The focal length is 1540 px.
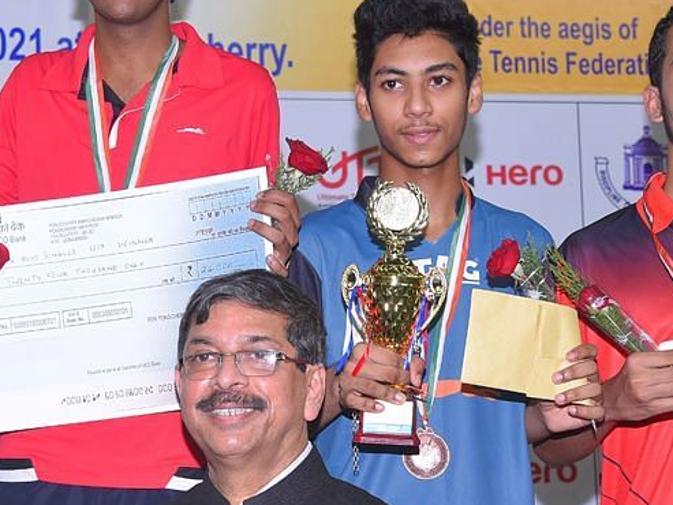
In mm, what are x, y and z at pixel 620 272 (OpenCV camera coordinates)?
(574, 41, 3208)

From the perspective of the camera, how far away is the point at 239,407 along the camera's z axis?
94.7 inches

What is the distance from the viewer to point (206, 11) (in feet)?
16.3

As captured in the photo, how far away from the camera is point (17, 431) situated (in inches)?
124

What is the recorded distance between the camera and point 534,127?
5225 mm

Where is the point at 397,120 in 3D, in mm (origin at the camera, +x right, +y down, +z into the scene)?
(126, -273, 3239)

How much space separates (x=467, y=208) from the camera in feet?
10.8

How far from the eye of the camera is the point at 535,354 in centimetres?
294

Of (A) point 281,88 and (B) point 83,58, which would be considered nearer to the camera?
(B) point 83,58

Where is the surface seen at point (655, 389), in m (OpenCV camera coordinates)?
(0.59, 0.25, 2.92)

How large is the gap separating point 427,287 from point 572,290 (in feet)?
0.93

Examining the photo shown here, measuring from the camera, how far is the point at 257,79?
3.43m

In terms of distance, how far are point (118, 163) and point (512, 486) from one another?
1069 millimetres

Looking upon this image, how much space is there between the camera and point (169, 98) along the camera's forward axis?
3.34 m

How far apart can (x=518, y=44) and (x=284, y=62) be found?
0.81m

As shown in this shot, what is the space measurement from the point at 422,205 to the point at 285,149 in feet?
6.70

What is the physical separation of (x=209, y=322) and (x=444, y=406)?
788 millimetres

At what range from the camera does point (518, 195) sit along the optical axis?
5.19m

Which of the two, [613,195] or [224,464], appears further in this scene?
[613,195]

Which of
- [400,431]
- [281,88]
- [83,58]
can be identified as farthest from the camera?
[281,88]

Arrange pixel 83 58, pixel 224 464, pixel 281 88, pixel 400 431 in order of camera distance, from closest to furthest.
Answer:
pixel 224 464
pixel 400 431
pixel 83 58
pixel 281 88

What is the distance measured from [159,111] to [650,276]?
1.08m
